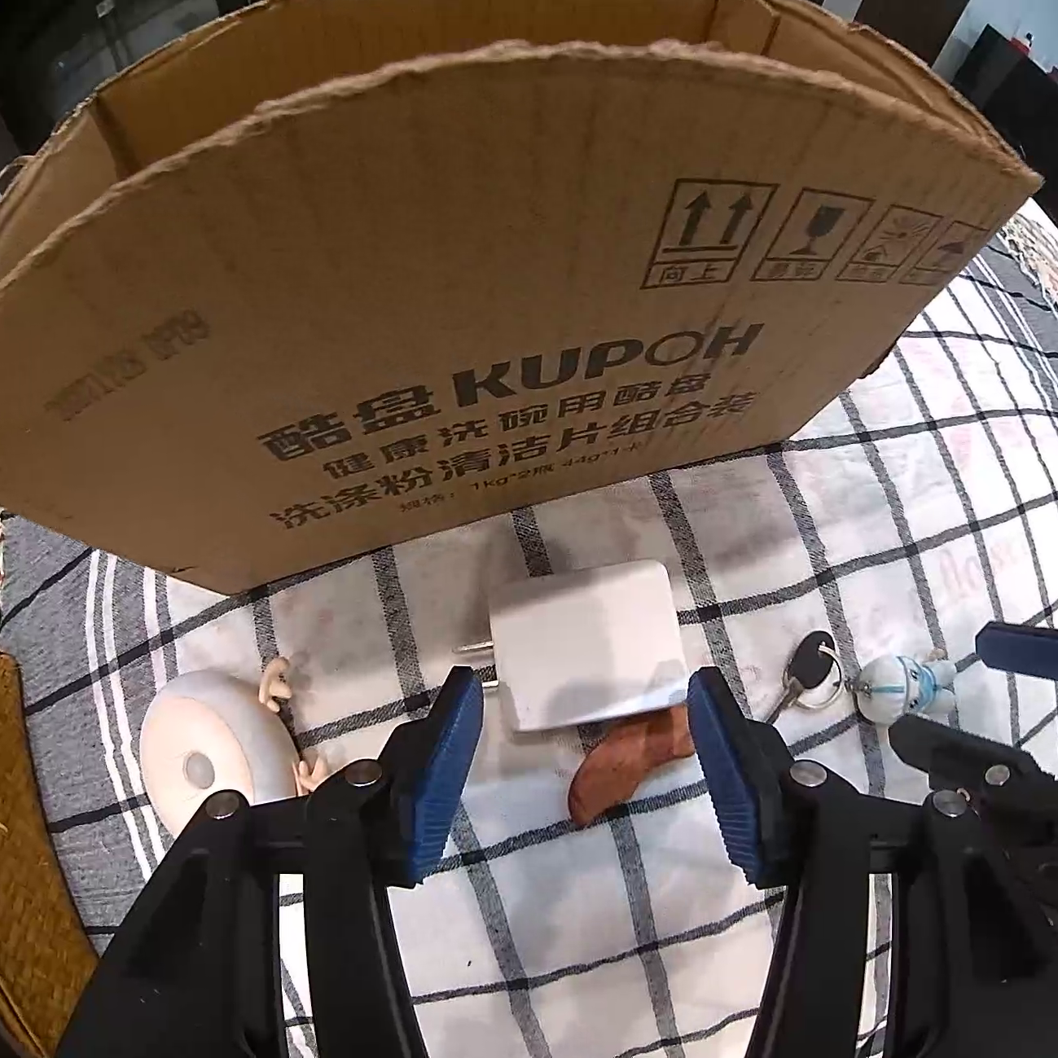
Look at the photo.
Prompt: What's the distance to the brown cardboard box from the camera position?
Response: Approximately 5.1 cm.

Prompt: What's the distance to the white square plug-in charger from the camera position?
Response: Approximately 14.0 cm.

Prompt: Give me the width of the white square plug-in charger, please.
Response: Approximately 5.3 cm.

